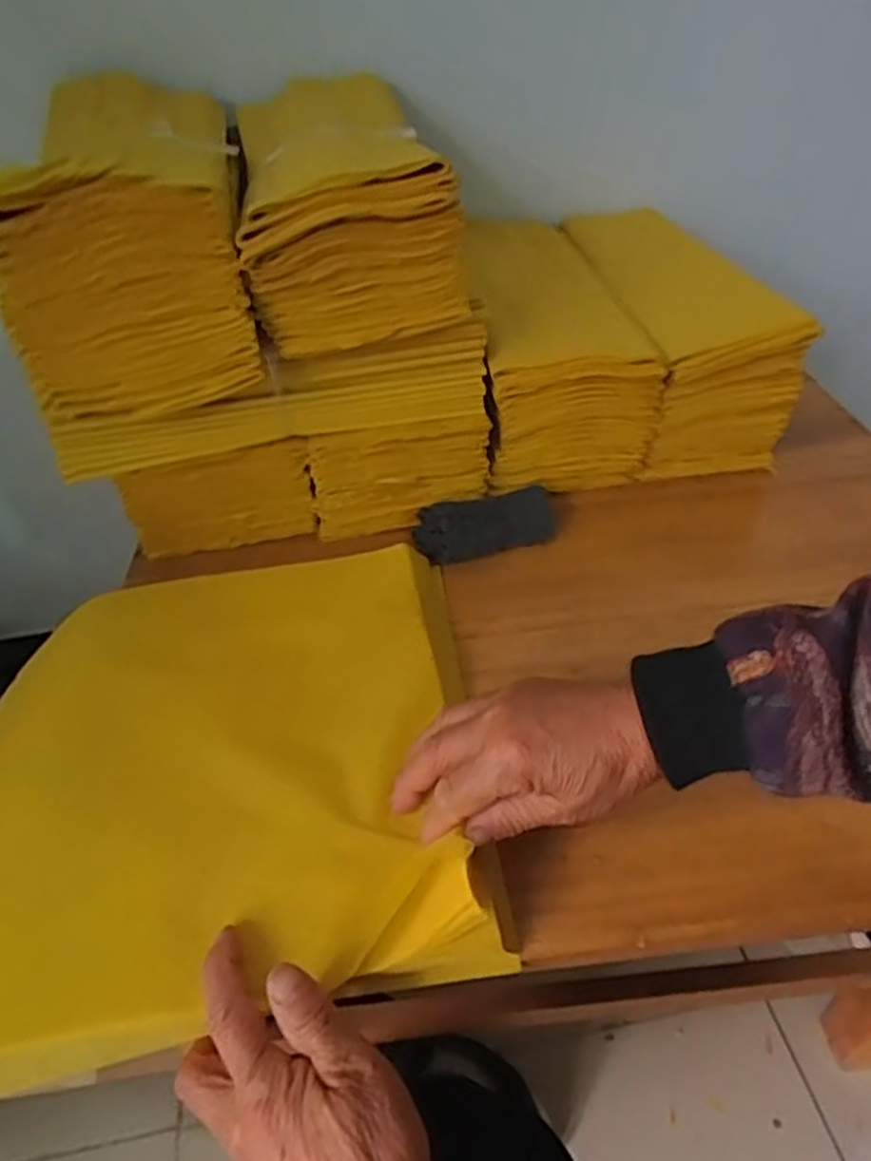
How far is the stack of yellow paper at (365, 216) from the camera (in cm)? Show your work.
Opposite edges: (355, 74), (355, 350)
Actual size ≈ 20.7 cm
Size in the image = 350 - 74 = 276 px
Focal length ≈ 720 px
Depth = focal length × actual size / size in the image = 720 × 20.7 / 276 = 54.0 cm
